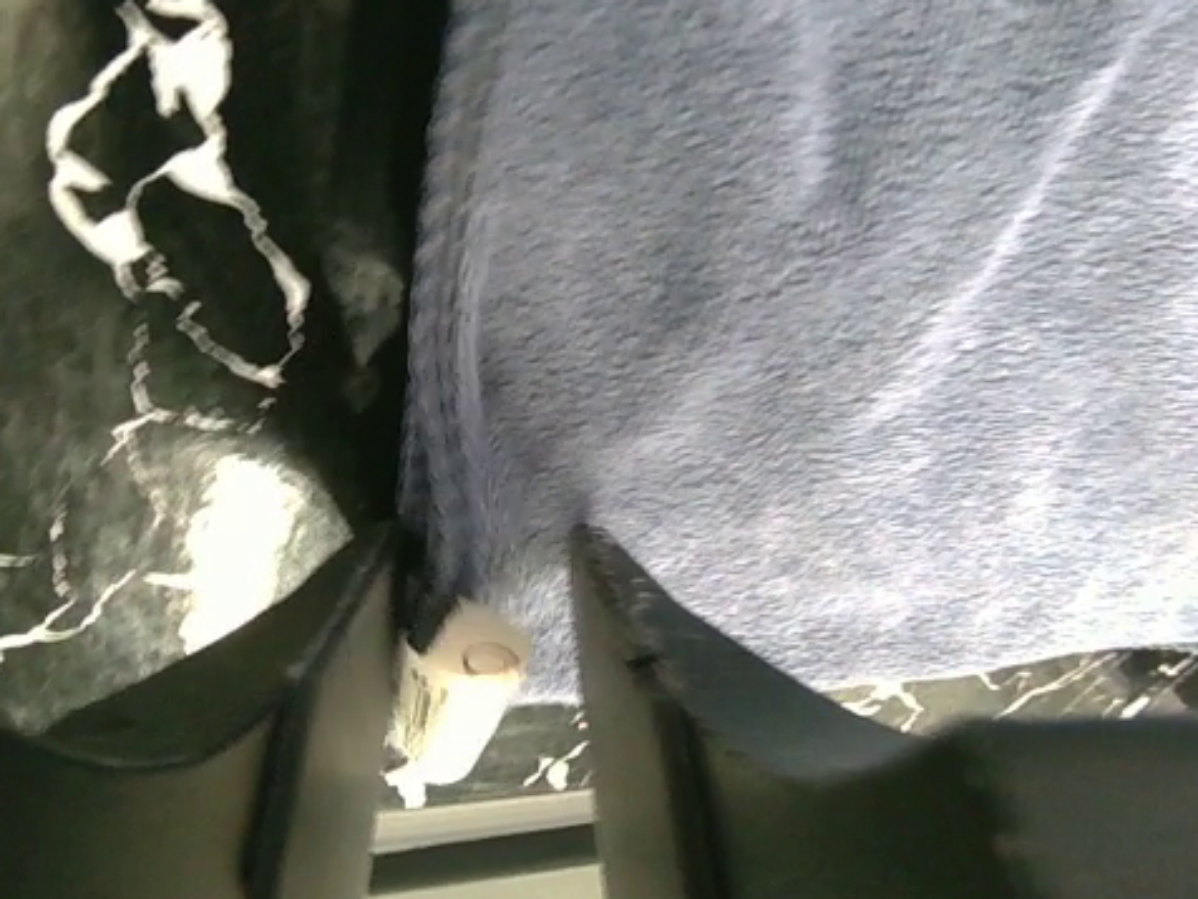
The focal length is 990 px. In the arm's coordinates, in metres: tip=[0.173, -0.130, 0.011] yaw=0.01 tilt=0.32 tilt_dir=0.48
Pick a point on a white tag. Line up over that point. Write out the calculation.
White tag: at (456, 688)
Spot straight below the gripper: (479, 549)
Error right in the picture ≈ -0.008 m
Error up in the picture ≈ -0.011 m
Picture right, in the arm's axes = (cos(yaw), sin(yaw)) = (cos(0.01), sin(0.01)) = (1.000, 0.010)
Picture up, in the arm's axes = (-sin(yaw), cos(yaw)) = (-0.010, 1.000)
Move = error right × picture right + error up × picture up = -0.008 × (1.000, 0.010) + (-0.011) × (-0.010, 1.000) = (-0.008, -0.011) m
Goal = tip + move = (0.173, -0.130) + (-0.008, -0.011) = (0.165, -0.141) m
Length of the move = √((-0.008)² + (-0.011)²) = 0.014 m
Lined up already (within 0.02 m)? 0.014 < 0.02, so yes
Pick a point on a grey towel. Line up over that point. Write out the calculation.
Grey towel: at (854, 263)
Spot straight below the gripper: (479, 549)
Error right in the picture ≈ 0.049 m
Error up in the picture ≈ 0.046 m
Picture right, in the arm's axes = (cos(yaw), sin(yaw)) = (cos(0.01), sin(0.01)) = (1.000, 0.010)
Picture up, in the arm's axes = (-sin(yaw), cos(yaw)) = (-0.010, 1.000)
Move = error right × picture right + error up × picture up = 0.049 × (1.000, 0.010) + 0.046 × (-0.010, 1.000) = (0.049, 0.046) m
Goal = tip + move = (0.173, -0.130) + (0.049, 0.046) = (0.222, -0.084) m
Length of the move = √(0.049² + 0.046²) = 0.067 m
Lined up already (within 0.02 m)? 0.067 ≥ 0.02, so no
